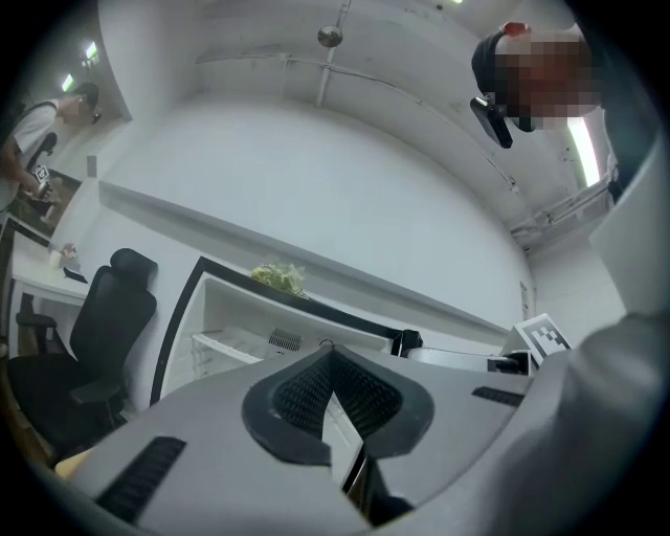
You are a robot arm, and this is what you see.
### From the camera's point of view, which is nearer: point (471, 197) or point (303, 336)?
Point (303, 336)

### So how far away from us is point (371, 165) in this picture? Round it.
104 cm

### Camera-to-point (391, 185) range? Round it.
103 cm

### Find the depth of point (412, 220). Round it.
97 cm

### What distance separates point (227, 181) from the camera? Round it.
71 cm

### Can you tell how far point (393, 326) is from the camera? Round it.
81 cm

